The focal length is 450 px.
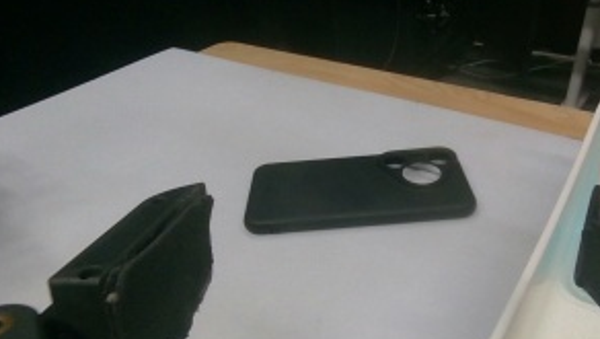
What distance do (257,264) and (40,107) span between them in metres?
0.399

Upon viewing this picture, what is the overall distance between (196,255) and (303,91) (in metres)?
0.434

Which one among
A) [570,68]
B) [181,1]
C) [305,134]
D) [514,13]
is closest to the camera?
[305,134]

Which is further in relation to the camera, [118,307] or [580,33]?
[580,33]

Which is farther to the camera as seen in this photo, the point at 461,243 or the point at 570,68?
the point at 570,68

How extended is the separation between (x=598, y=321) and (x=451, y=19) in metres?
1.862

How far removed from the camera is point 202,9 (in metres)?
1.474

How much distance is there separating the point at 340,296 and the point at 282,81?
331 millimetres

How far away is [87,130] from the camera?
0.489 m

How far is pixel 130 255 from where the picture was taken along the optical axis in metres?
0.070

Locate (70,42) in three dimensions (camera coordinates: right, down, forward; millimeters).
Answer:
(-552, -309, 1161)

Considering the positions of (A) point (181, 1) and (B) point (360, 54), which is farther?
(B) point (360, 54)

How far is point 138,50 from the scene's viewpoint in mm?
1333

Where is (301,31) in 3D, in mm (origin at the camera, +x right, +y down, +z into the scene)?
(9, -499, 1649)

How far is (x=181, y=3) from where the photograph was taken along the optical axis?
1407 millimetres

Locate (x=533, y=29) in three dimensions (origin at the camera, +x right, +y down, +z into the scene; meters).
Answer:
(0.830, -0.498, 1.520)

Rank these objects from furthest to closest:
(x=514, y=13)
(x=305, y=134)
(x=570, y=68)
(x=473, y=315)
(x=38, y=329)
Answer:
(x=570, y=68)
(x=514, y=13)
(x=305, y=134)
(x=473, y=315)
(x=38, y=329)

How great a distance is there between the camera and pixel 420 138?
39.4cm

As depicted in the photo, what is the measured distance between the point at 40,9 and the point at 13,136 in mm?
735

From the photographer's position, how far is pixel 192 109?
500 millimetres

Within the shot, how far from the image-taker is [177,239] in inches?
3.16

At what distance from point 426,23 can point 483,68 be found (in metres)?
0.436

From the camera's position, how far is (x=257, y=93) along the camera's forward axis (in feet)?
1.687
